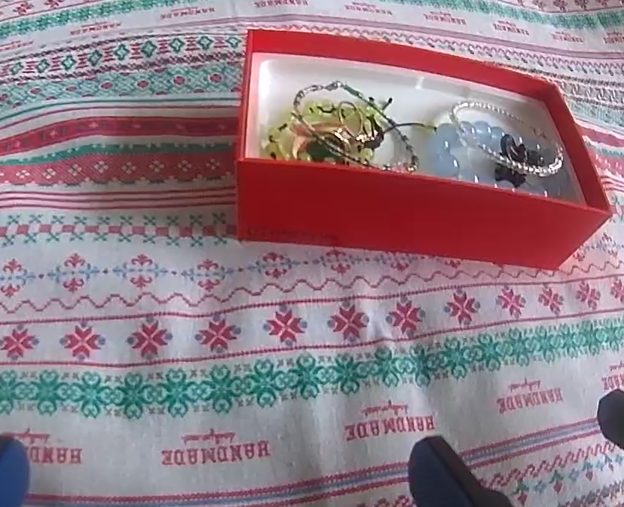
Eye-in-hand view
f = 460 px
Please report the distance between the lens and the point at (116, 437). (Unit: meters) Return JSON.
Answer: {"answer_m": 0.152}
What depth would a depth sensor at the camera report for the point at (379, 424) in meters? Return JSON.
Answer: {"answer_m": 0.177}
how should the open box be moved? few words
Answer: keep it level, grip gently
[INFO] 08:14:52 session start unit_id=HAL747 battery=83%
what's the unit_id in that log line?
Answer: The unit_id is HAL747.
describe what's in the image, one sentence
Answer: An open red box with a white interior holds beaded bracelets and other jewelry, sitting on a white cloth printed with red, green and blue folk-style bands.
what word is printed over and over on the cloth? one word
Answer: Handmade
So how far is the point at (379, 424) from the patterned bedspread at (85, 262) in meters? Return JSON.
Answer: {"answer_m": 0.144}
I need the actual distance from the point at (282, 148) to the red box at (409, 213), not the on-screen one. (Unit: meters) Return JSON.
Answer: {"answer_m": 0.061}
